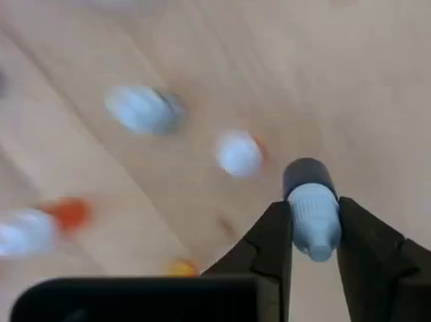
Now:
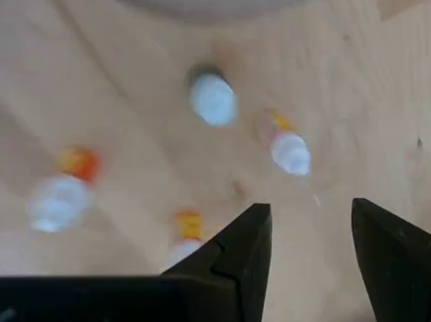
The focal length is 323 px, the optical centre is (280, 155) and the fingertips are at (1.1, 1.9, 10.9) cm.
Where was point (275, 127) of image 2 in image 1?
[250, 150]
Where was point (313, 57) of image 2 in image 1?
[267, 63]
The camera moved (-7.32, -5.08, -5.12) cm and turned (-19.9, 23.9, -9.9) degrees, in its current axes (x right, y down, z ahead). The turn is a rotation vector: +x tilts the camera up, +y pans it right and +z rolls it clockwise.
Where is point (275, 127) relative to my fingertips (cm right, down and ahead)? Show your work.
Match in image 1: (250, 150)
Lens distortion: small
Corrected for the turn = (250, 150) rotated by (19.9, -23.9, 9.9) degrees = (103, 1)
Parallax in x = 103 - 275 = -172 px
Pixels from centre = 103 - 280 = -177 px
Depth = (focal length · move right - pixels from centre · move ahead) / parallax = (323 · (-7.32) - (-177) · (-5.12)) / (-172) = (-2364.36 - 906.24) / (-172) = -3270.6 / (-172) = 19.0 cm
Right of the camera = (x - centre x) · depth / focal length = (275 - 280) · 19.0 / 323 = -0.3 cm
Down from the camera = (y - centre y) · depth / focal length = (127 - 155) · 19.0 / 323 = -1.6 cm
Offset = (right, down, depth) - fingertips = (-0.3, -1.6, 19.0) - (1.1, 1.9, 10.9) = (-1.4, -3.5, 8.1) cm
Between the fingers? no
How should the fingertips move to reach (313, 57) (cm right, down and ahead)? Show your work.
Match in image 1: (267, 63)
Lens distortion: small
Corrected for the turn = (267, 63) rotated by (19.9, -23.9, 9.9) degrees = (137, -115)
Parallax in x = 137 - 313 = -176 px
Pixels from centre = 137 - 280 = -143 px
Depth = (focal length · move right - pixels from centre · move ahead) / parallax = (323 · (-7.32) - (-143) · (-5.12)) / (-176) = (-2364.36 - 732.16) / (-176) = -3096.52 / (-176) = 17.6 cm
Right of the camera = (x - centre x) · depth / focal length = (313 - 280) · 17.6 / 323 = 1.8 cm
Down from the camera = (y - centre y) · depth / focal length = (57 - 155) · 17.6 / 323 = -5.3 cm
Offset = (right, down, depth) - fingertips = (1.8, -5.3, 17.6) - (1.1, 1.9, 10.9) = (0.7, -7.2, 6.7) cm
Between the fingers? no
